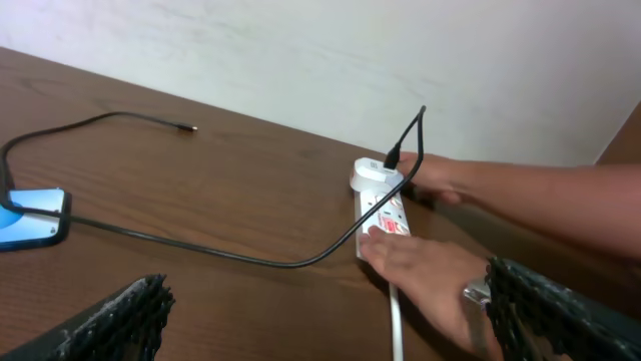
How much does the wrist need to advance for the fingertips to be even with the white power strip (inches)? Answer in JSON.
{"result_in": 12.6}
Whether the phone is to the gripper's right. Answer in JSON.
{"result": false}
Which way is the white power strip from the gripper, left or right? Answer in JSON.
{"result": "right"}
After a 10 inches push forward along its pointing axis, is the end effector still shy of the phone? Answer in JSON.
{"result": false}
